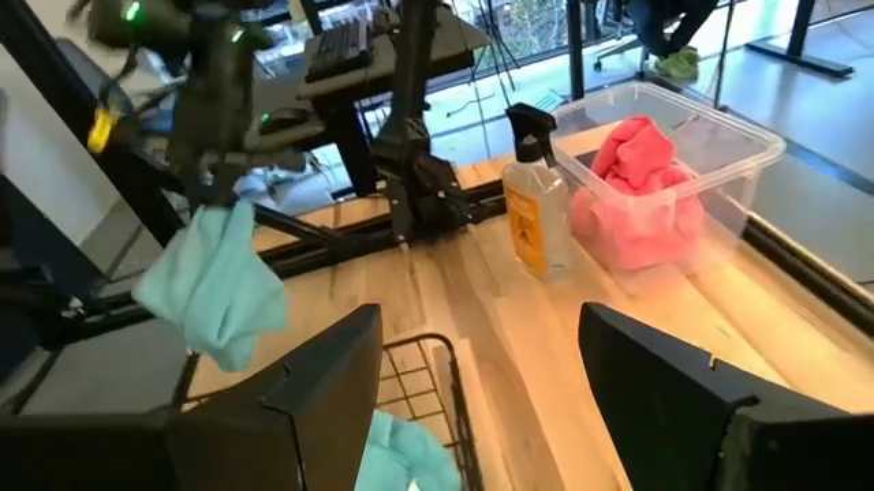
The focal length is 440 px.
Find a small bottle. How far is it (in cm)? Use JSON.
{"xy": [536, 186], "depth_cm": 49.6}
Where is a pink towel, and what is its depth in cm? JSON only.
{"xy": [635, 239], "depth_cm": 49.9}
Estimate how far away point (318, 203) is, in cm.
264.5
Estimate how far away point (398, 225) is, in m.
0.704
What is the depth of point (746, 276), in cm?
50.5
